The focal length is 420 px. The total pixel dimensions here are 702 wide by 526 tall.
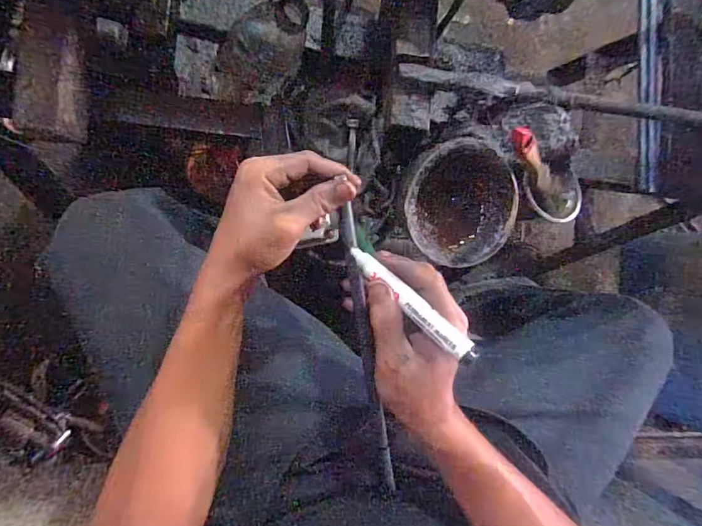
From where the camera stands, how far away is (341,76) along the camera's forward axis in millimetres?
409

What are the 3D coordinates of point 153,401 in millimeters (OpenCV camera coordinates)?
(-147, 103, 324)

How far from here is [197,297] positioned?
1.067ft

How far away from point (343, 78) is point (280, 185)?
0.520 feet

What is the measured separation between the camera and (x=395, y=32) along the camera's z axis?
1.250 ft

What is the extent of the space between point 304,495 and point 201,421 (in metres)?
0.120

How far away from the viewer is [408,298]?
0.309 metres

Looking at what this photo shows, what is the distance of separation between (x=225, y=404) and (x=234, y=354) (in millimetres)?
41

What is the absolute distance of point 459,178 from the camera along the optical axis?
0.438 meters

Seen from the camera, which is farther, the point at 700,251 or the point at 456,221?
the point at 700,251

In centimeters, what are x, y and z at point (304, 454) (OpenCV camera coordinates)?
(-4.3, 17.6, 40.0)

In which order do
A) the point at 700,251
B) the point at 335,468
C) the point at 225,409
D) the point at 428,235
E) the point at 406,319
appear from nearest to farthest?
the point at 406,319, the point at 225,409, the point at 335,468, the point at 428,235, the point at 700,251

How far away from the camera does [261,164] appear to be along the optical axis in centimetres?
31.5

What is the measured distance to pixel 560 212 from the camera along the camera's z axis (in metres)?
0.474

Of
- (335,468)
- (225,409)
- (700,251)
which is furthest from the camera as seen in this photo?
(700,251)

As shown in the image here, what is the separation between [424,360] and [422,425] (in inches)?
2.07

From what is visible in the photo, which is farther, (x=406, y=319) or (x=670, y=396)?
(x=670, y=396)

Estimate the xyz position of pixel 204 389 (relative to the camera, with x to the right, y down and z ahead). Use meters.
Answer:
(-0.114, 0.097, 0.335)

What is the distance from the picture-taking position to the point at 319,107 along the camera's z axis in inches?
16.82

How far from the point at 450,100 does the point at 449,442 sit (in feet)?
1.012

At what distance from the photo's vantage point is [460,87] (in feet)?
1.309

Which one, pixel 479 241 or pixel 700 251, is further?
pixel 700 251

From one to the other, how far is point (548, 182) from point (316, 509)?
397 mm
